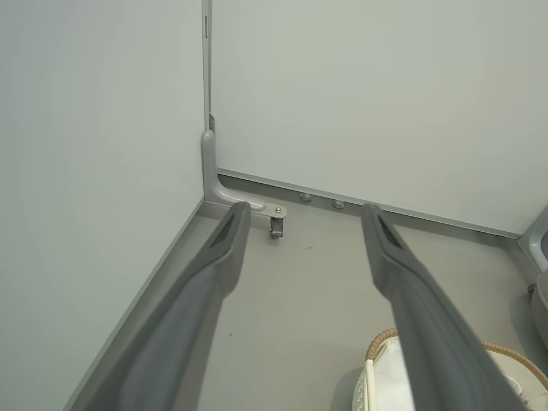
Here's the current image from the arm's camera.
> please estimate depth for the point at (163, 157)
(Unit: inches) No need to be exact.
Looks like 17 in.
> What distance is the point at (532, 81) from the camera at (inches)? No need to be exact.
It's roughly 19 in from the lens.
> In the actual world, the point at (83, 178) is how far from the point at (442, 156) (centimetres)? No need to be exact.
Just about 68 cm.
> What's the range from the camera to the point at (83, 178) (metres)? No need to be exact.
I'd estimate 0.29 m.
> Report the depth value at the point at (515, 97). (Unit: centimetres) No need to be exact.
52 cm.
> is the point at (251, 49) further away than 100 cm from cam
No
